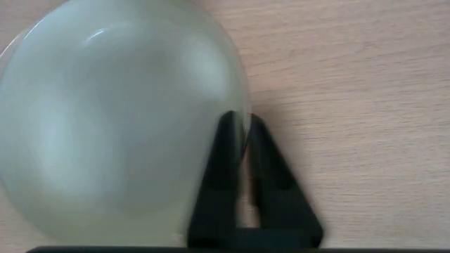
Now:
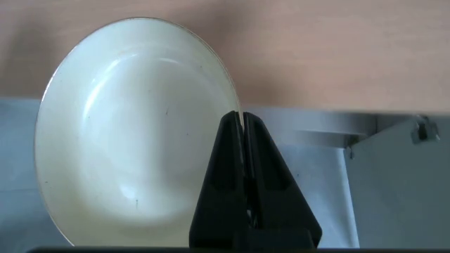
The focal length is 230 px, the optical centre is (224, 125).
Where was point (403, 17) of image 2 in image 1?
out of view
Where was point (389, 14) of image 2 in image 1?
[431, 76]
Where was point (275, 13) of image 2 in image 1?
[252, 73]
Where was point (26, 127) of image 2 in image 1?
out of view
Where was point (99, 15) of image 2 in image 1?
out of view
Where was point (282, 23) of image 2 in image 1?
[266, 92]
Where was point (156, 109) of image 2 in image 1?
out of view
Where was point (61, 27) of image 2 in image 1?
out of view
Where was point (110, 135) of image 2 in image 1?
out of view
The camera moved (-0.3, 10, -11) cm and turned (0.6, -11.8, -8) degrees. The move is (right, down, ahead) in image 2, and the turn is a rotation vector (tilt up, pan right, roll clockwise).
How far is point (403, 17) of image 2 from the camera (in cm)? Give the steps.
Match in image 1: out of view, so can't triangulate
Depth by eye ≈ 21.9 cm
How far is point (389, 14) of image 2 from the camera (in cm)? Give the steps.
Match in image 1: (431, 76)
Lens distortion: small
Corrected for the turn = (431, 76) rotated by (-0.6, 11.8, 8) degrees = (544, 107)
Parallax in x = 544 - 389 = 155 px
Pixels from centre = 544 - 224 = 320 px
Depth = (focal length * move right - pixels from centre * move ahead) / parallax = (230 * (-0.3) - 320 * (-11)) / 155 = (-69 - (-3520)) / 155 = 3451 / 155 = 22.3 cm
